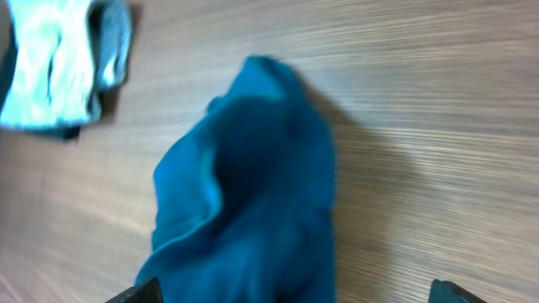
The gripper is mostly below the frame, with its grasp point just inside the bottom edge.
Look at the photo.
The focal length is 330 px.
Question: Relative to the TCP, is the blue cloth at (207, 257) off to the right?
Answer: nope

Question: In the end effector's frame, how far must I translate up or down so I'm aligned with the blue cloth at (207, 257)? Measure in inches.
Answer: 2.6 in down

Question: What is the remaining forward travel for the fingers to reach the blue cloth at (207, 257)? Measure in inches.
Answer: 4.0 in

